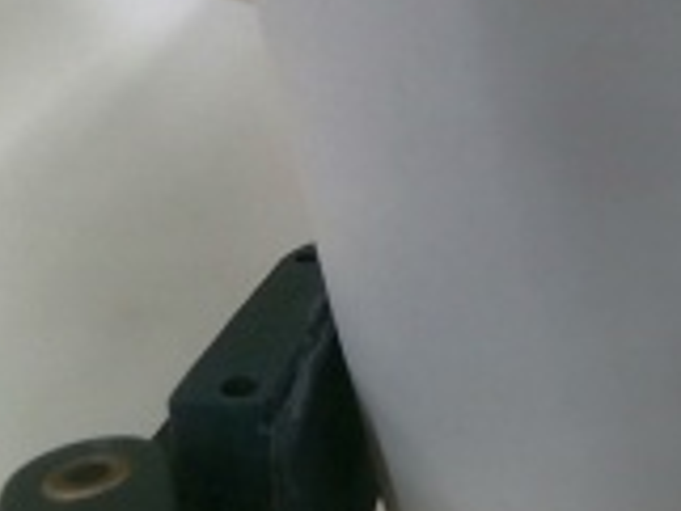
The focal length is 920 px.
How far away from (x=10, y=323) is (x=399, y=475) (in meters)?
0.084

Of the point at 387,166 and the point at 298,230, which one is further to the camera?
the point at 298,230

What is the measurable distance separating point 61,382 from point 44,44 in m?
0.067

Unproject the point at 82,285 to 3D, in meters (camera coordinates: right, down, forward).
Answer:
(-0.036, 0.004, 0.146)

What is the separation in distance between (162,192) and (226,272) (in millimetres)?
19

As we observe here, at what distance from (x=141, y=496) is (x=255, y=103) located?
0.102 metres

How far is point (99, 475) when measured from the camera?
0.233ft

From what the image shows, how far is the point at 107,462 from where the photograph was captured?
7.1 cm

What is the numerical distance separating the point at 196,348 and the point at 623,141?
10.0 cm

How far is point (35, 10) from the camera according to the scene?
7.08 inches

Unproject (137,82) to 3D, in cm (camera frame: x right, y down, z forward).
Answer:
(-3.3, -3.0, 16.7)

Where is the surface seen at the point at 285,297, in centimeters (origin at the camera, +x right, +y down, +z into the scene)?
(-0.5, 0.4, 8.8)

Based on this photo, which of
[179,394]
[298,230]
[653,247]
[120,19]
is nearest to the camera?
[653,247]

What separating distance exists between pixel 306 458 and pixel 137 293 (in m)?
0.073

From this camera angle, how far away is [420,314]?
6.1 centimetres

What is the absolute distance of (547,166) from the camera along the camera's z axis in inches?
1.86

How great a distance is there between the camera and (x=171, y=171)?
155 millimetres

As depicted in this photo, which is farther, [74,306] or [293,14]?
[74,306]

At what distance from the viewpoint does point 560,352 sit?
5.6 centimetres

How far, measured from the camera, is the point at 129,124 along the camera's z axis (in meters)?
0.162

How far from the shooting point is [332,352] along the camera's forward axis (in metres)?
0.082

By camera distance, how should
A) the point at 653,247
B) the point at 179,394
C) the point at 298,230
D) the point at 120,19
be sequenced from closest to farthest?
the point at 653,247 → the point at 179,394 → the point at 298,230 → the point at 120,19

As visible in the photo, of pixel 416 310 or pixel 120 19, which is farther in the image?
pixel 120 19
